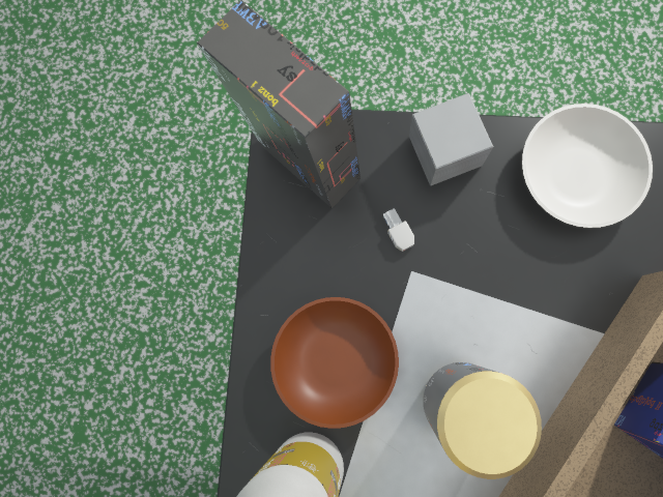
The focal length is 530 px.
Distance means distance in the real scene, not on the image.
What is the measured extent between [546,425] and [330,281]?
0.221 meters

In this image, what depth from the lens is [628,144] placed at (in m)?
0.451

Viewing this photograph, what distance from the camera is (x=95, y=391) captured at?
1121 millimetres

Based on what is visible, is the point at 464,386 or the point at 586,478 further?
the point at 586,478

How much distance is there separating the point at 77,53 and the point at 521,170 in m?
1.145

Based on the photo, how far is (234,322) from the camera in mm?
476

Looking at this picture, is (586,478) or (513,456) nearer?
(513,456)

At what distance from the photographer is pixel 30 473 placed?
110.6 cm

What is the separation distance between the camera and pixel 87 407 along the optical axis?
1.117m

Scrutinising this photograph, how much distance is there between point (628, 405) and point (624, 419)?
0.015 m

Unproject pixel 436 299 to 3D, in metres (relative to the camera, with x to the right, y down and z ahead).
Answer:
(0.093, 0.045, 0.461)

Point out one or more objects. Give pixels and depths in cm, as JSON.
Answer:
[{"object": "can", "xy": [483, 419], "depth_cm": 32.6}, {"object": "bowl", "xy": [587, 165], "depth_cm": 46.4}, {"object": "plug", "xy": [399, 231], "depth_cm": 46.3}, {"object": "box", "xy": [286, 101], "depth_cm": 31.5}]

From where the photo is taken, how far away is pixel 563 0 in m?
1.166

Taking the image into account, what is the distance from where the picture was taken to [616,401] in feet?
1.192

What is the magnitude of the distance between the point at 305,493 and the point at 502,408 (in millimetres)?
131

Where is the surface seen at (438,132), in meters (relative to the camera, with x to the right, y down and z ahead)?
(0.090, -0.097, 0.433)

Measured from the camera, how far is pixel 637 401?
1.358 feet
